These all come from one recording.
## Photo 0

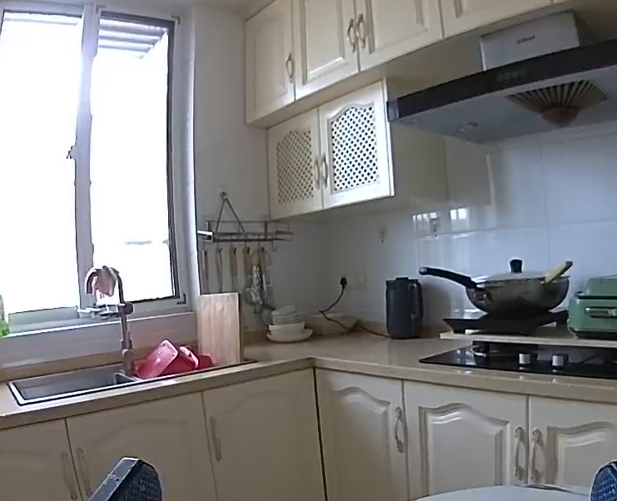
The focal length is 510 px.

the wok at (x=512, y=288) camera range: 1.27 meters
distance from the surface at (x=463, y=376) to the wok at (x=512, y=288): 0.28 meters
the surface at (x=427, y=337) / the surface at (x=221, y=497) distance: 0.95 meters
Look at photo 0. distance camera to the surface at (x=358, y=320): 2.21 meters
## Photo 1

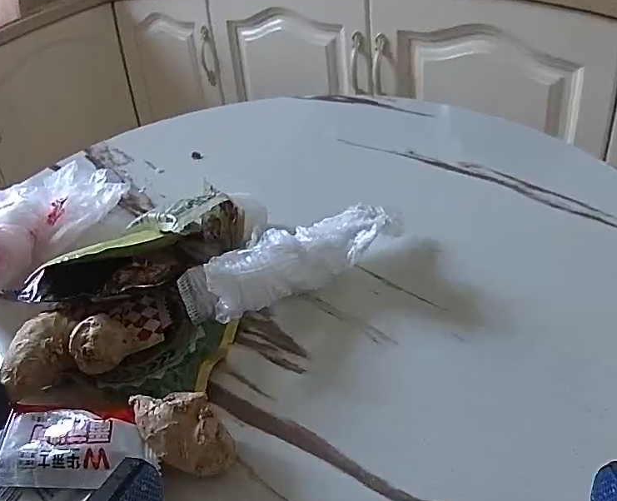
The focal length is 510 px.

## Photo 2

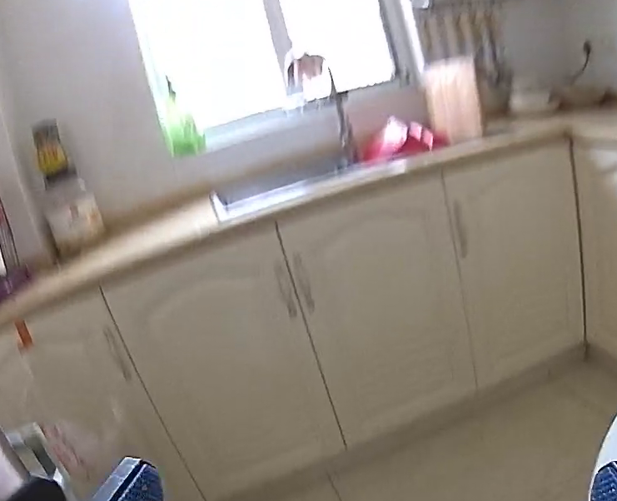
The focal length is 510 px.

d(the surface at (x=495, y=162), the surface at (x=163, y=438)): 1.05 meters
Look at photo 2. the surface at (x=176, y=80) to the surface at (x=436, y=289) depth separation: 0.37 meters
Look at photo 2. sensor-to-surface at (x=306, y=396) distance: 1.22 meters
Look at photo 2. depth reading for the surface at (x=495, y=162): 1.19 meters
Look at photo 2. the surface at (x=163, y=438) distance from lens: 1.15 meters
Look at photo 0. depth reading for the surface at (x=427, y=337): 1.87 meters
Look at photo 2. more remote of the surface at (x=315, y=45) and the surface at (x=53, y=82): the surface at (x=315, y=45)
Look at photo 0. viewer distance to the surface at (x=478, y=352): 1.38 meters
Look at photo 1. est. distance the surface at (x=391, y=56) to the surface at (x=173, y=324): 0.66 meters
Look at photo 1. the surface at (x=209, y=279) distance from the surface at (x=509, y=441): 0.13 meters
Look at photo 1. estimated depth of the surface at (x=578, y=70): 0.58 meters
